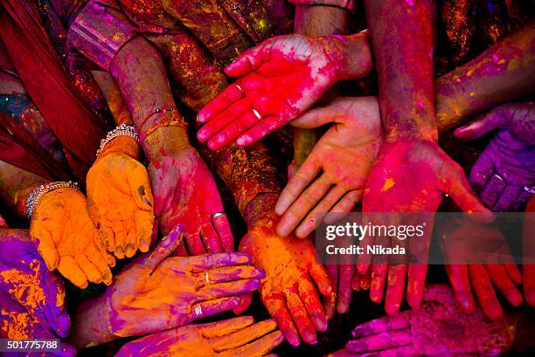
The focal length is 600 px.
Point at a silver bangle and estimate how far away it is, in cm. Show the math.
Position in the image: (45, 190)
Opposite edges: (26, 204), (71, 181)
Apparent size = √((71 − 26)² + (204 − 181)²) = 51 px
Physical size ≈ 6.0 cm
Depth = focal length × physical size ÷ apparent size = 600 × 6.0 ÷ 51 = 70.6 cm
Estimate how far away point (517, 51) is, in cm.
62.9
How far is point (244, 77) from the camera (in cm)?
68.2
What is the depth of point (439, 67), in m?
0.733
